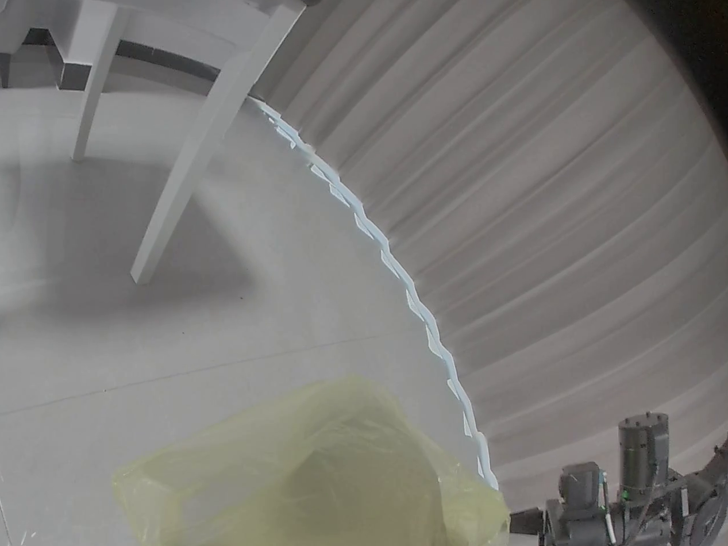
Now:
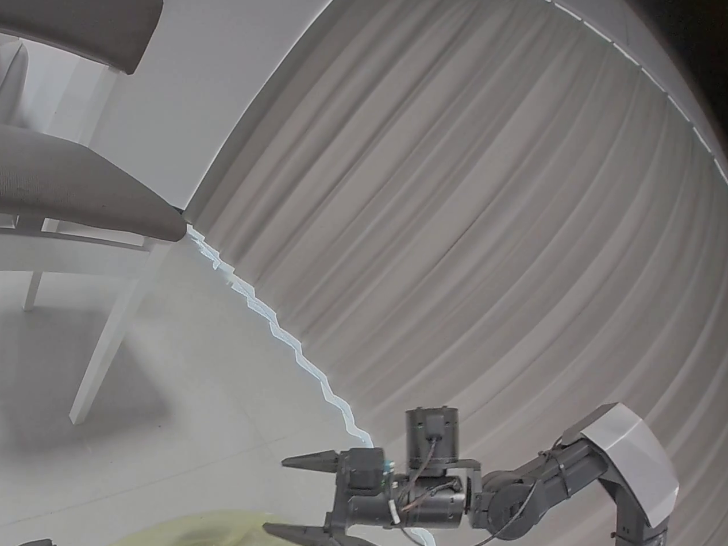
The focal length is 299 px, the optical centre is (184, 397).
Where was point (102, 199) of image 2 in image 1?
out of view
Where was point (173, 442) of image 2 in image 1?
[256, 319]
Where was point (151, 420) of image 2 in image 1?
[230, 290]
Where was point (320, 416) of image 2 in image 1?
[407, 323]
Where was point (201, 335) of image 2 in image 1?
[283, 209]
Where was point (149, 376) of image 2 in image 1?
[227, 241]
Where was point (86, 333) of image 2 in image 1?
[150, 188]
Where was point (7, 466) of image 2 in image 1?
[49, 331]
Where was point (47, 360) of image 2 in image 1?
[103, 213]
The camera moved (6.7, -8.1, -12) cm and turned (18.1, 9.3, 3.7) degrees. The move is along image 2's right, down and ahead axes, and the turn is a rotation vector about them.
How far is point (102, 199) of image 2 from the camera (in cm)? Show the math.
Match in image 1: out of view, so can't triangulate
Depth by eye ≈ 25.0 cm
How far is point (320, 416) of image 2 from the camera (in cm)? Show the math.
Match in image 1: (407, 323)
Lens distortion: too large to triangulate
Depth by eye ≈ 122.1 cm
